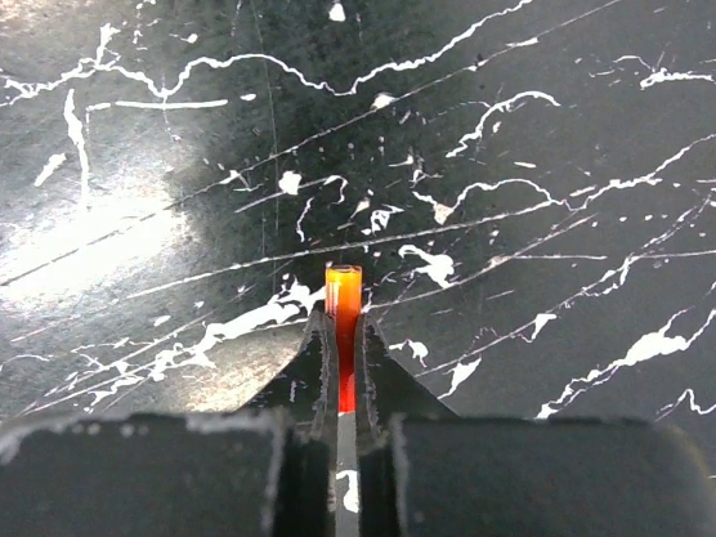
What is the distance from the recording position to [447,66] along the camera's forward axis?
149 millimetres

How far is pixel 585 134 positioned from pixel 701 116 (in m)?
0.045

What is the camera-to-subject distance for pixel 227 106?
139mm

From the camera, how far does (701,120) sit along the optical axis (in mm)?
173

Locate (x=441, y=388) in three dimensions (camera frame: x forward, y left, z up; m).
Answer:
(0.181, -0.030, -0.043)

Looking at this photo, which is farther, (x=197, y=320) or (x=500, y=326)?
(x=500, y=326)

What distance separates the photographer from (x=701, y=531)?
0.098 ft

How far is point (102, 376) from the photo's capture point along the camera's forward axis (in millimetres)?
153

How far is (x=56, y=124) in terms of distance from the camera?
0.430 feet

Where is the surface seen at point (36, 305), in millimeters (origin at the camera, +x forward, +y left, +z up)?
(143, 92, -11)

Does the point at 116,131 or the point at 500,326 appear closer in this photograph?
the point at 116,131

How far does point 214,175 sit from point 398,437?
12.1 cm

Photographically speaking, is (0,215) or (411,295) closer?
(0,215)

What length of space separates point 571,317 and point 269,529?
173 millimetres

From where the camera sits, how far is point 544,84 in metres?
0.157

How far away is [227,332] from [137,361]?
2.9cm

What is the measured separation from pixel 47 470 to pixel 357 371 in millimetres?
72

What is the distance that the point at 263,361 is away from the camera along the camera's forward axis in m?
0.164

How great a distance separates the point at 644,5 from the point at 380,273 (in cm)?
11.9

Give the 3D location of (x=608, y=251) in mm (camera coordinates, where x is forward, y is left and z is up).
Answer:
(180, -90, 6)

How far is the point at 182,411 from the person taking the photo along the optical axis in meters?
0.167
